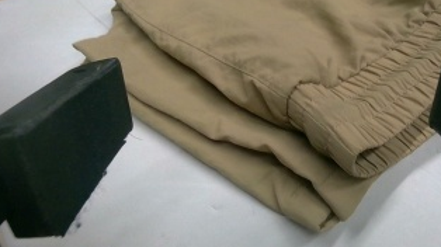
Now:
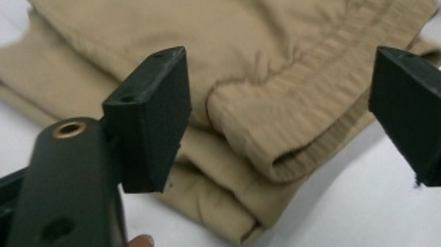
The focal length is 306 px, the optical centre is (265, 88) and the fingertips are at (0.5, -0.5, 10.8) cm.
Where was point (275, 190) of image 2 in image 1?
[350, 185]
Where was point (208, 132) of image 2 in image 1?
[281, 128]
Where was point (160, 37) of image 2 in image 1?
[240, 38]
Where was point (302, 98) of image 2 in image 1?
[372, 104]
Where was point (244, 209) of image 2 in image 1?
[320, 200]
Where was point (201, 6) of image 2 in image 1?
[267, 13]
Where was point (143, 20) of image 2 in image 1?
[220, 22]
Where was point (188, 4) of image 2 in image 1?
[255, 11]
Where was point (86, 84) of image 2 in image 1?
[166, 75]
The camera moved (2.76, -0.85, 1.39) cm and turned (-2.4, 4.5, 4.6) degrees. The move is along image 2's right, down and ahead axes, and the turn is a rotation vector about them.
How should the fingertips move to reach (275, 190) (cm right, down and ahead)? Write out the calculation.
Same point in image 1: (350, 185)
Lens distortion: small
Without the rotation = (350, 185) rotated by (2.4, -4.5, -4.6) degrees = (331, 163)
Disparity in x = 331 - 275 = 56 px
Pixels from centre = 331 - 265 = 66 px
Depth = (focal length * move right - pixels from centre * move ahead) / disparity = (306 * 2.76 - 66 * 1.39) / 56 = (844.56 - 91.74) / 56 = 752.82 / 56 = 13.4 cm
Right of the camera = (x - centre x) * depth / focal length = (275 - 265) * 13.4 / 306 = 0.4 cm
Down from the camera = (y - centre y) * depth / focal length = (190 - 88) * 13.4 / 306 = 4.5 cm
Offset = (right, down, depth) - fingertips = (0.4, 4.5, 13.4) - (0.5, -0.5, 10.8) = (-0.1, 5.0, 2.6) cm
Between the fingers? no
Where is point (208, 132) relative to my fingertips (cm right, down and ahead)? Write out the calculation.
Same point in image 1: (281, 128)
Lens distortion: small
Without the rotation = (281, 128) rotated by (2.4, -4.5, -4.6) degrees = (260, 115)
Disparity in x = 260 - 208 = 52 px
Pixels from centre = 260 - 265 = -5 px
Depth = (focal length * move right - pixels from centre * move ahead) / disparity = (306 * 2.76 - (-5) * 1.39) / 52 = (844.56 - (-6.95)) / 52 = 851.51 / 52 = 16.4 cm
Right of the camera = (x - centre x) * depth / focal length = (208 - 265) * 16.4 / 306 = -3.1 cm
Down from the camera = (y - centre y) * depth / focal length = (132 - 88) * 16.4 / 306 = 2.4 cm
Offset = (right, down, depth) - fingertips = (-3.1, 2.4, 16.4) - (0.5, -0.5, 10.8) = (-3.6, 2.9, 5.6) cm
Between the fingers? no
